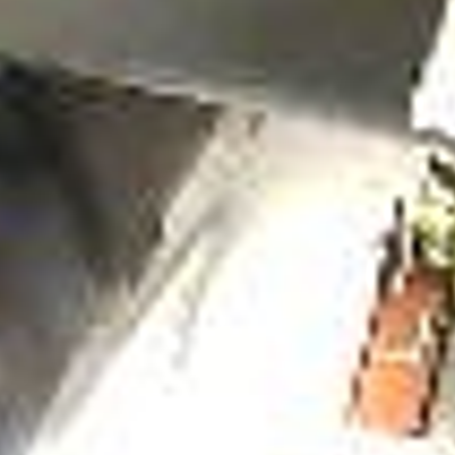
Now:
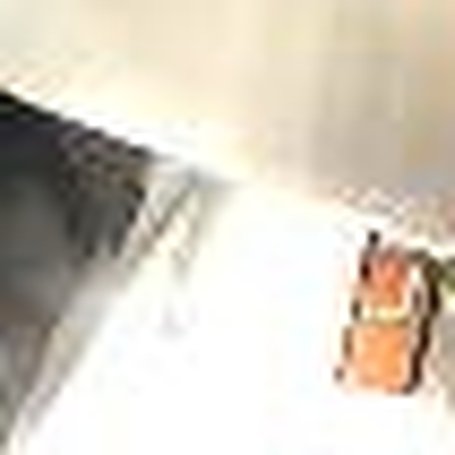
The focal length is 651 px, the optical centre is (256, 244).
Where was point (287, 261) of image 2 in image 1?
[297, 301]
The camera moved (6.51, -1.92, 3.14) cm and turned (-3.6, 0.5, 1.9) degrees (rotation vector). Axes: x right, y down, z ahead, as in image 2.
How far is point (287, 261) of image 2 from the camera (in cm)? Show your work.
Same point in image 1: (297, 301)
Lens distortion: small
Corrected for the turn = (297, 301) rotated by (3.6, -0.5, -1.9) degrees = (292, 259)
Shift in x = 292 − 287 = 5 px, too small to triangulate
Depth ≈ 625.7 cm
